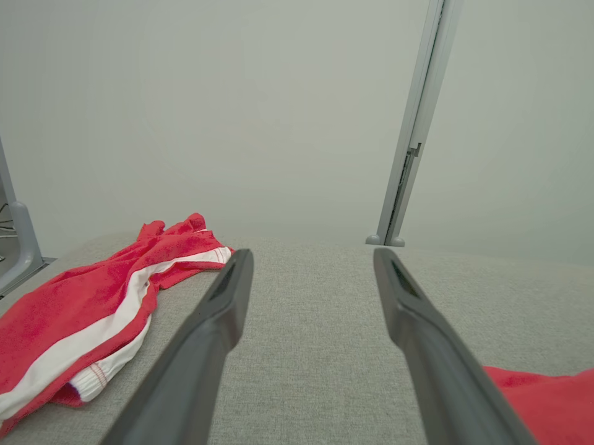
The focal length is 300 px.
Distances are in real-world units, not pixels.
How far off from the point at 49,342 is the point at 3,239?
1.301 metres

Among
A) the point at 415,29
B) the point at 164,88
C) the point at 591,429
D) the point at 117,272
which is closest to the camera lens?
the point at 591,429

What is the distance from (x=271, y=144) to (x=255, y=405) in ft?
2.072

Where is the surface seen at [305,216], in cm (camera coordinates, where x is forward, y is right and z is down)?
(83.0, 2.5, -1.5)

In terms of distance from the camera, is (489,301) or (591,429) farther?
(489,301)

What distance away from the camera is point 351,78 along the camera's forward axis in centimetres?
69.2

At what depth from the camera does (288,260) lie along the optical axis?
41.5cm

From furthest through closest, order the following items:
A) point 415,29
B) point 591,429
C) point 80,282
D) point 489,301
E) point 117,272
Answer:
point 415,29 → point 489,301 → point 117,272 → point 80,282 → point 591,429

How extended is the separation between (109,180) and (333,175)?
0.571 meters

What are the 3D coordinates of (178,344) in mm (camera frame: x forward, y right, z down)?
(67, -26, 27)

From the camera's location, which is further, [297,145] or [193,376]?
[297,145]

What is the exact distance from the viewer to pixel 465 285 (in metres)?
0.381

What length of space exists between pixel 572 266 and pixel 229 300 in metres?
0.677

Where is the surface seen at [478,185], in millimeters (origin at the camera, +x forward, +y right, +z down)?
(779, 486, -99)

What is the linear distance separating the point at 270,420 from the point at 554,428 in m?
0.191

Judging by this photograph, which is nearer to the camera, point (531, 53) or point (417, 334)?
point (417, 334)

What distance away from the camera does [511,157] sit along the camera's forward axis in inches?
29.39

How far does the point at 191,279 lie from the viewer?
0.359m

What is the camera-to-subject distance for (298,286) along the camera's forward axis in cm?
35.3

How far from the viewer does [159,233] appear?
45.4cm

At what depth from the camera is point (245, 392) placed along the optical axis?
225 millimetres

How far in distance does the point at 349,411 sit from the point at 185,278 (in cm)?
23.2

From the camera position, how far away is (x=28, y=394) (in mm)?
188
